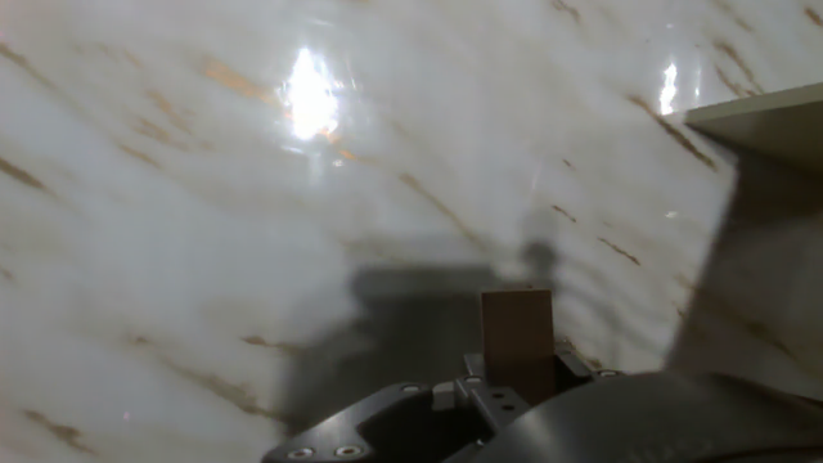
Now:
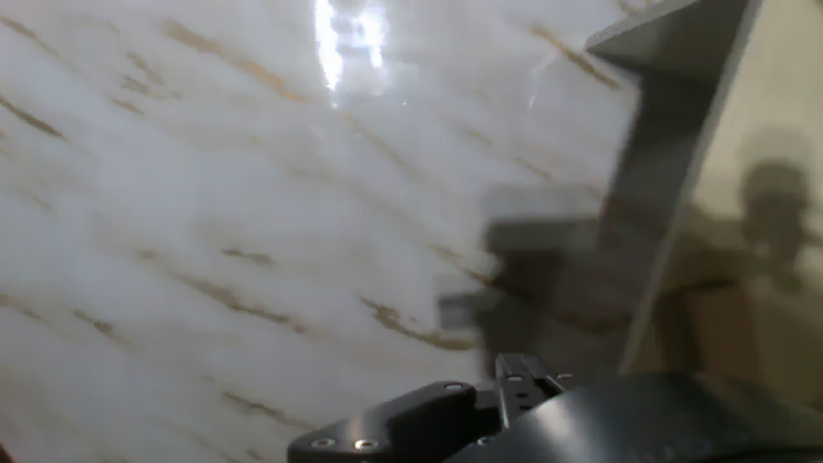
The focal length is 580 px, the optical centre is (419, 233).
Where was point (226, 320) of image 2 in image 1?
[147, 386]
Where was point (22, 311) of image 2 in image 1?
out of view
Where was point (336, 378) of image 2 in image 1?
out of view
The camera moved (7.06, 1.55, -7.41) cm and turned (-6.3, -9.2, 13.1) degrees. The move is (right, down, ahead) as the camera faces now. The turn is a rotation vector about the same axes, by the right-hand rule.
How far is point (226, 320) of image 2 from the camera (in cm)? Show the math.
In image 1: (147, 386)
Lens distortion: small
Corrected for the turn = (147, 386) rotated by (6.3, 9.2, -13.1) degrees = (289, 356)
Disparity in x = 289 - 226 = 63 px
Pixels from centre = 289 - 419 = -130 px
Depth = (focal length * move right - pixels from centre * move ahead) / disparity = (580 * 7.06 - (-130) * (-7.41)) / 63 = (4094.8 - 963.3) / 63 = 3131.5 / 63 = 49.7 cm
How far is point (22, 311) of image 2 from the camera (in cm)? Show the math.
In image 1: out of view, so can't triangulate
Estimated depth ~ 49.8 cm
